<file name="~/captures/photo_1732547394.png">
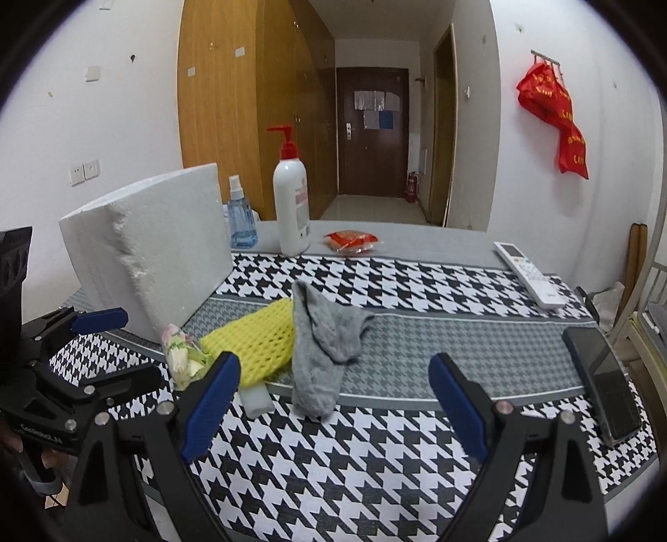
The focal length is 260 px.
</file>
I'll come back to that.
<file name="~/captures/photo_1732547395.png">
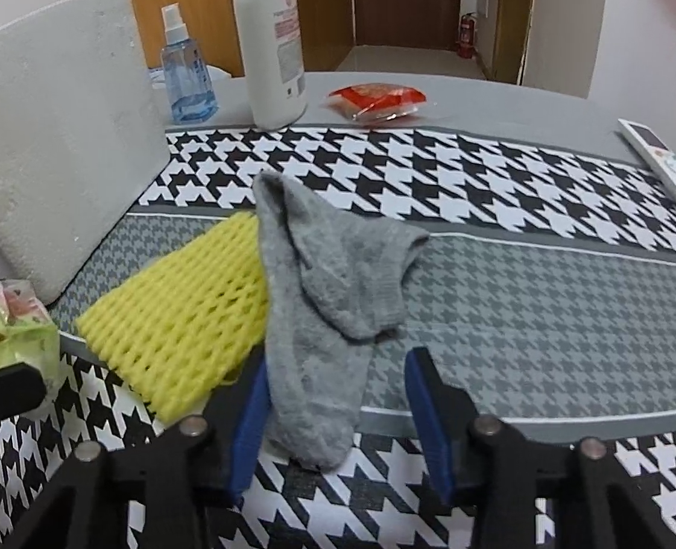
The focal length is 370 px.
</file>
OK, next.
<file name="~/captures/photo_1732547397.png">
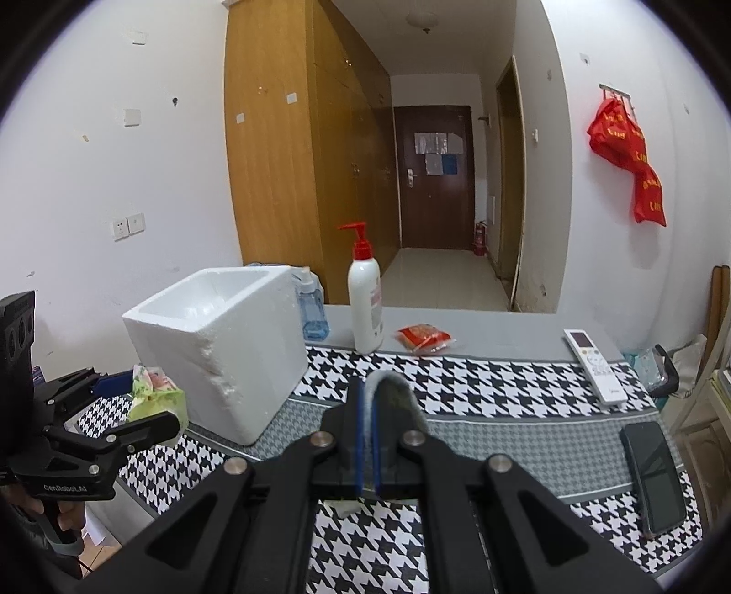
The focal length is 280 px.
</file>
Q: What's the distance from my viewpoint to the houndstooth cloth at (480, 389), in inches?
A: 13.4 in.
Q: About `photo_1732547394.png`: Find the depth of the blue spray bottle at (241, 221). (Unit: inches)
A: 16.0 in.
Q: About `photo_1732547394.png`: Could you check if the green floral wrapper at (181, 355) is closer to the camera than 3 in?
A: No.
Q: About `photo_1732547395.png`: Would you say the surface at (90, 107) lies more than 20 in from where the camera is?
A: No.
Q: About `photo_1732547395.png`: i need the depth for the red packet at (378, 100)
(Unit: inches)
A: 10.9 in.
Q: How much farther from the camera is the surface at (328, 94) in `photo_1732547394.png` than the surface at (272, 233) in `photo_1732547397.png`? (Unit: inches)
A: 41.2 in.
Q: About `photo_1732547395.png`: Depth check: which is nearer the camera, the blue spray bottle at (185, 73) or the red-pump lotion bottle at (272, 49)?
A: The red-pump lotion bottle.
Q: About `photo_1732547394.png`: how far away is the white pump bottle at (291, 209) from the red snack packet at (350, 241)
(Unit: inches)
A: 3.9 in.
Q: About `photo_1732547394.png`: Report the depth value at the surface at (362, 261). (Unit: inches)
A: 14.5 in.
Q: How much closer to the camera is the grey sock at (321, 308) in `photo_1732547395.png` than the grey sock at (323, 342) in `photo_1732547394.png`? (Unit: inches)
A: 2.5 in.
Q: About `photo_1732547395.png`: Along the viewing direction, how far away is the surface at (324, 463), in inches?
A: 4.5 in.
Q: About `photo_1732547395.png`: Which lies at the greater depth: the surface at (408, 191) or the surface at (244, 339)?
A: The surface at (408, 191).
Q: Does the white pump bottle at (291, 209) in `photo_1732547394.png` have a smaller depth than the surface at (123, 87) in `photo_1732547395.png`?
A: No.
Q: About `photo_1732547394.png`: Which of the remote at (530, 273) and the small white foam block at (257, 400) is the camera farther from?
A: The remote.
